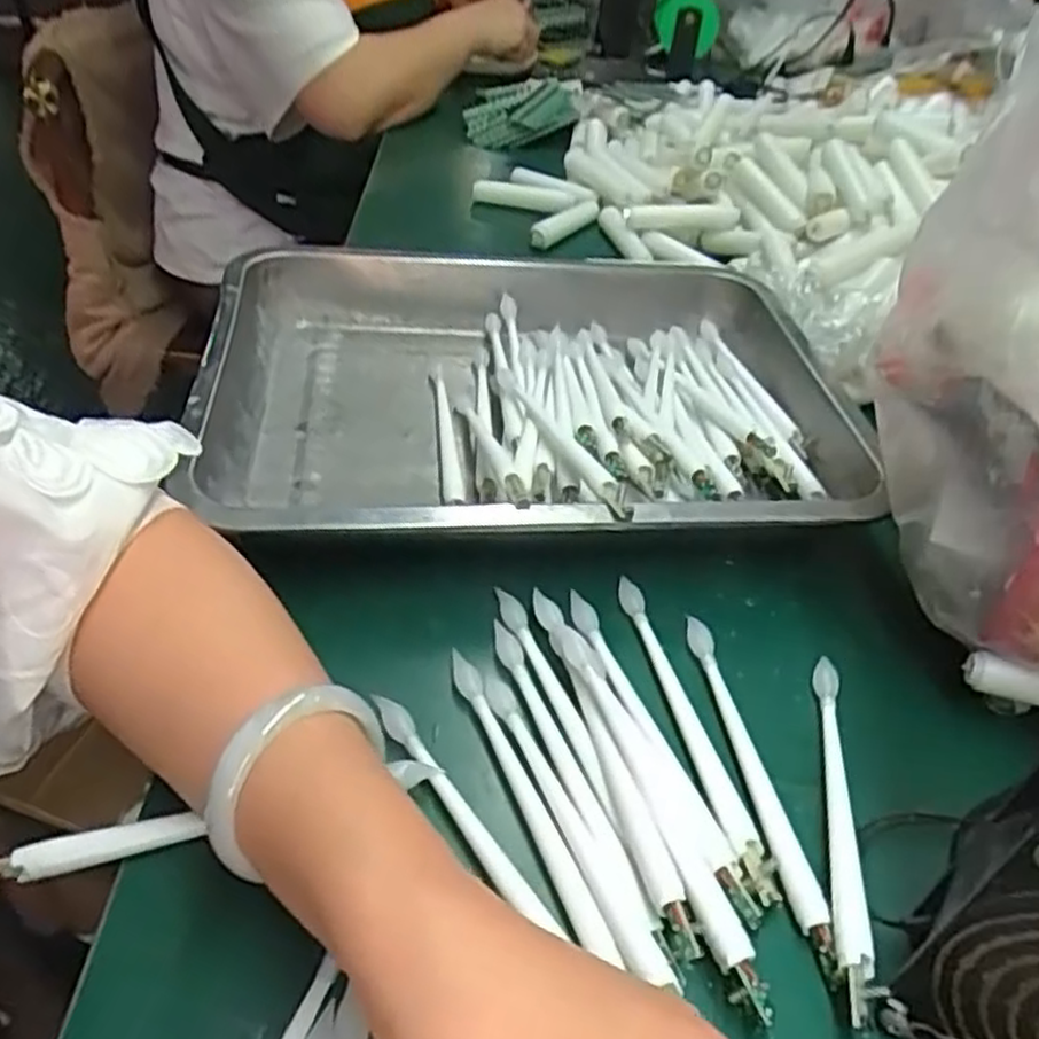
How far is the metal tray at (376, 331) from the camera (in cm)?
49.0
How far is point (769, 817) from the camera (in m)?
0.333
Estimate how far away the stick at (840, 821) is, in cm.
32.0
